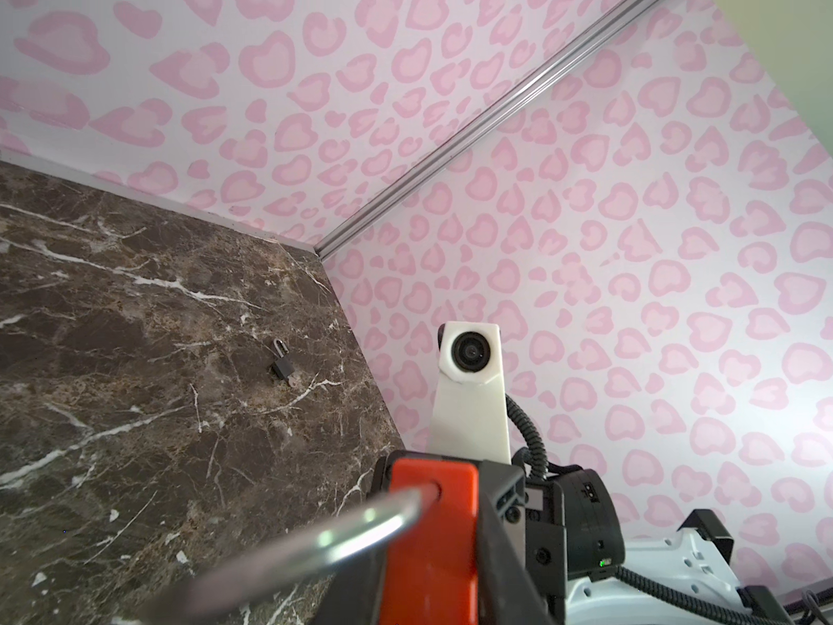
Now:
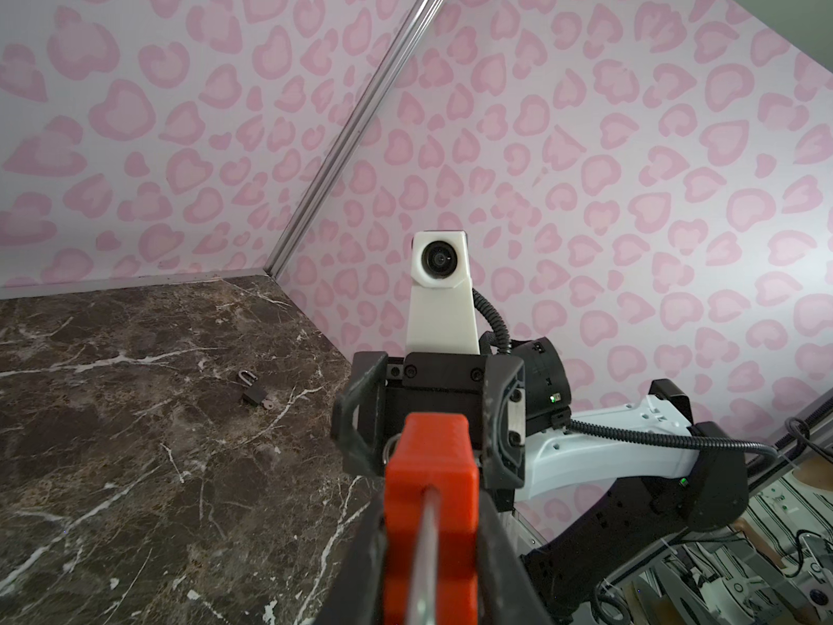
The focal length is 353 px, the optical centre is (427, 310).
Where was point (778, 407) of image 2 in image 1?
[787, 572]
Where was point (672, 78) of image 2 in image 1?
[763, 217]
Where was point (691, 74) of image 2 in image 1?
[782, 219]
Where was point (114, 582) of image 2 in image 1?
[114, 514]
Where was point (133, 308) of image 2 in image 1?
[199, 240]
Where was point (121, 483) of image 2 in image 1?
[146, 411]
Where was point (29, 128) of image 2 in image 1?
[188, 42]
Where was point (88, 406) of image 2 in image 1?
[136, 320]
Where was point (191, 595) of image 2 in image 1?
[180, 557]
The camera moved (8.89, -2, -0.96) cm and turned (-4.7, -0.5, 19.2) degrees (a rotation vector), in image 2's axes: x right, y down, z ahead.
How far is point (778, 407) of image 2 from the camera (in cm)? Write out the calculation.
In image 1: (787, 572)
Lens distortion: small, but non-square pixels can throw off triangulation
Estimated depth ≈ 64.6 cm
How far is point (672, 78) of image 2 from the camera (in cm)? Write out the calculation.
In image 1: (763, 217)
Lens distortion: small, but non-square pixels can throw off triangulation
Estimated depth ≈ 62.6 cm
